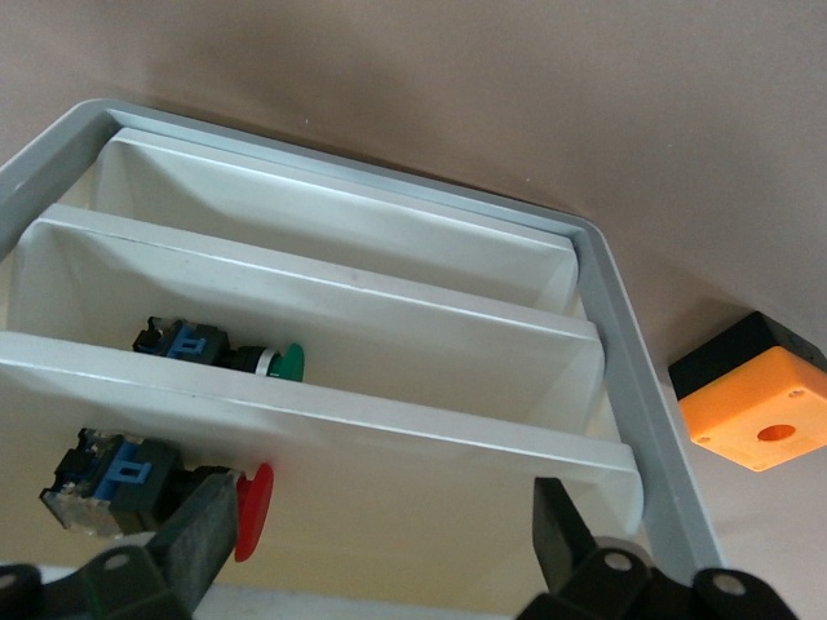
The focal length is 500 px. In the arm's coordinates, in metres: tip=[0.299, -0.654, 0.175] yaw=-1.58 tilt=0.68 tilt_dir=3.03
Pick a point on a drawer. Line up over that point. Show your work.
Drawer: pixel (388, 439)
Where the gripper would land: (394, 438)
Gap right in the image ≈ -0.002 m
Gap up in the image ≈ -0.001 m
Image right, in the arm's axes = (cos(yaw), sin(yaw)) = (cos(-1.58), sin(-1.58)) = (-0.009, -1.000)
Image up, in the arm's axes = (-sin(yaw), cos(yaw)) = (1.000, -0.009)
Move = gap right × image right + gap up × image up = -0.002 × (-0.009, -1.000) + (-0.001) × (1.000, -0.009) = (-0.001, 0.002) m
Target = tip + move = (0.299, -0.654) + (-0.001, 0.002) = (0.298, -0.652) m
Length of the move = √((-0.001)² + 0.002²) = 0.002 m
Lined up already (within 0.02 m)? 0.002 < 0.02, so yes
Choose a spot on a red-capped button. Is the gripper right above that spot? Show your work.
Red-capped button: pixel (142, 486)
Where the gripper would land: (394, 438)
Gap right in the image ≈ -0.097 m
Gap up in the image ≈ -0.020 m
Image right, in the arm's axes = (cos(yaw), sin(yaw)) = (cos(-1.58), sin(-1.58)) = (-0.009, -1.000)
Image up, in the arm's axes = (-sin(yaw), cos(yaw)) = (1.000, -0.009)
Move = gap right × image right + gap up × image up = -0.097 × (-0.009, -1.000) + (-0.020) × (1.000, -0.009) = (-0.019, 0.097) m
Target = tip + move = (0.299, -0.654) + (-0.019, 0.097) = (0.280, -0.557) m
Length of the move = √((-0.019)² + 0.097²) = 0.099 m
Lined up (within 0.02 m)? 0.099 ≥ 0.02, so no
